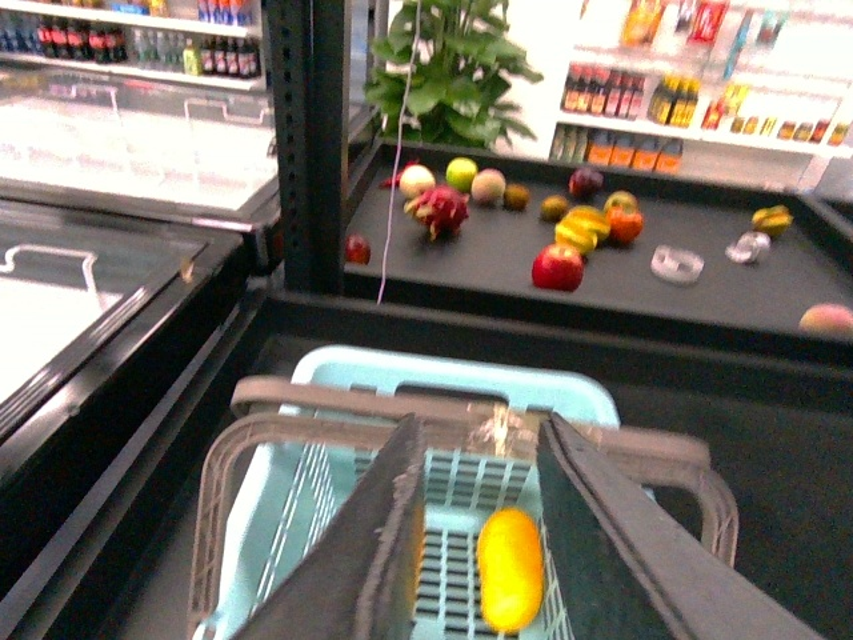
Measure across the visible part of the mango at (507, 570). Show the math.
True span ≈ 6.0 cm
Endpoints: (479, 572), (543, 569)
Span in the image = √((543 - 479)² + (572 - 569)²) = 64 px
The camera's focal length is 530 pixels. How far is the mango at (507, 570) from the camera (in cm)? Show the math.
Distance from the camera = focal length · true span / span in the image = 530 · 6.0 / 64 = 49.7 cm
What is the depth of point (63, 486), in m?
0.461
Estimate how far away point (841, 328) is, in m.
0.952
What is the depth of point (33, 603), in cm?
41.5
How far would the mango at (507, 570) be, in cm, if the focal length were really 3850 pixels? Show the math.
Distance from the camera = focal length · true span / span in the image = 3850 · 6.0 / 64 = 360.9 cm
